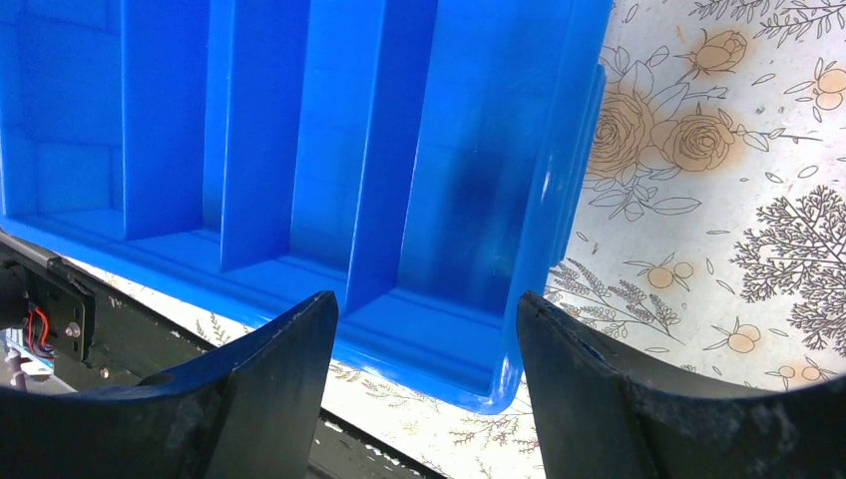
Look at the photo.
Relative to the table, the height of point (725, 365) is 0.0 inches.
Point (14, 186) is 3.2 inches above the table.
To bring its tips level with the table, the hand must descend 4.2 inches.
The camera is 9.4 inches above the table.
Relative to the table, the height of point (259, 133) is 1.7 inches.
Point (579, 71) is 3.3 inches above the table.
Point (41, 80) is 2.5 inches above the table.
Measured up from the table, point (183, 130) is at 0.9 inches.
